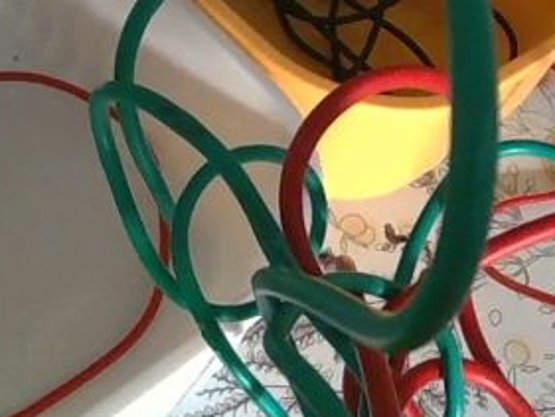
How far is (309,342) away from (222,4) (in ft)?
0.341

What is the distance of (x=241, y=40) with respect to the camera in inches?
8.49

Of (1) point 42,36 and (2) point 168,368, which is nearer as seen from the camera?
(2) point 168,368

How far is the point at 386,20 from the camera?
0.307 metres

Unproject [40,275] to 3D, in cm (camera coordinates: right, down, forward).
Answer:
(-6.8, 1.9, 23.4)

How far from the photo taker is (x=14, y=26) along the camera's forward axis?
0.934 feet

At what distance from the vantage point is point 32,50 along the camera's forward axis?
28.1 cm

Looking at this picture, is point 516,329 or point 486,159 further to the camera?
point 516,329

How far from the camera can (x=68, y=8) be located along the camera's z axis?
264mm

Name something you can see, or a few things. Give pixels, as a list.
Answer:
- thin green plastic-sheathed cable (473, 111)

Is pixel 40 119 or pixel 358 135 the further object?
pixel 40 119

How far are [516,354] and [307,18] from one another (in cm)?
15.1

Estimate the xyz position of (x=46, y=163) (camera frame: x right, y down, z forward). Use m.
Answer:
(-0.073, -0.015, 0.256)

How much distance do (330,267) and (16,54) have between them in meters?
0.134

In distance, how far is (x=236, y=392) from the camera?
22.5 cm

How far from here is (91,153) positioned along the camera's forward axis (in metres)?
0.260

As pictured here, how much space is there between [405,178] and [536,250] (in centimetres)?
5.6

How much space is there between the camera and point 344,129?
0.729 ft
